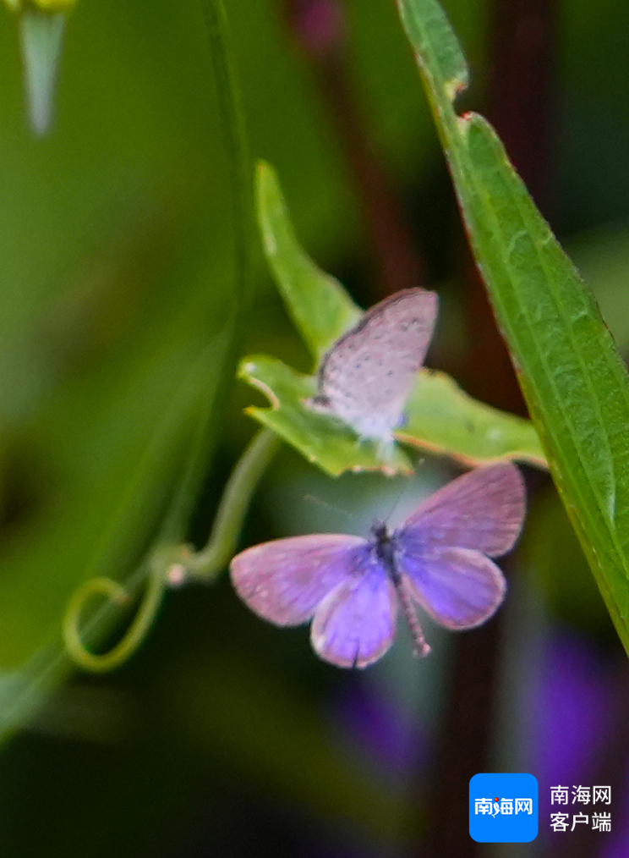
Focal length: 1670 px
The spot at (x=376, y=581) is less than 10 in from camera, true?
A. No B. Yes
B
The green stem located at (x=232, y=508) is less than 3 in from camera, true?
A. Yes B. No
B
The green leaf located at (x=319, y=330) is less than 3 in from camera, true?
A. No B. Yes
A
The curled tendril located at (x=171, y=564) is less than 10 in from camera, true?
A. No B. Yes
B
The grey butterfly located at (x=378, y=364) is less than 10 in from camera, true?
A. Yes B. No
A
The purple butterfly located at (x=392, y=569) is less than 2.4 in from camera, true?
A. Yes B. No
B
